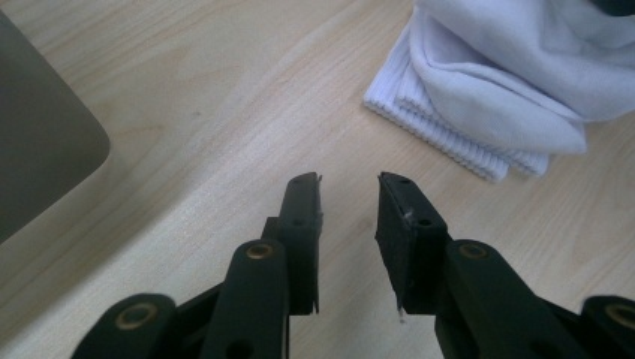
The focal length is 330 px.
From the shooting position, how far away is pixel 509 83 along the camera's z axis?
0.403 ft

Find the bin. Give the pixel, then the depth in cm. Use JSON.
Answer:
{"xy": [45, 150], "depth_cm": 9.5}

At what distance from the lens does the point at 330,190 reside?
0.14 m

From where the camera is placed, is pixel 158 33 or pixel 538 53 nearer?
pixel 538 53

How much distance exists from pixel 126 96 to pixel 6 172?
0.180 feet

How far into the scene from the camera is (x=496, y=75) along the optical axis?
0.404ft

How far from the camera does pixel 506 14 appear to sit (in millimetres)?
113

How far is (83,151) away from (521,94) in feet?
0.53

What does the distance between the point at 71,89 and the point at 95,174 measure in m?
0.03

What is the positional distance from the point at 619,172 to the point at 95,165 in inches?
9.41

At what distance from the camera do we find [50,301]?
117mm

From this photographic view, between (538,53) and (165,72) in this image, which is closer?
(538,53)

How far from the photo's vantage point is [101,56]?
0.13 m

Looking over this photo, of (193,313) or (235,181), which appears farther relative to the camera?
(235,181)

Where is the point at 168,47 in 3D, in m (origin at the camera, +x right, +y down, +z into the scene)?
(-0.064, -0.057, 0.139)

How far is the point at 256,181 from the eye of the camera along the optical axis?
0.442 feet

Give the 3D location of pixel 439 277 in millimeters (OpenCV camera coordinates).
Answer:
(28, 22, 74)

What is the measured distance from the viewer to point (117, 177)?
12.7cm
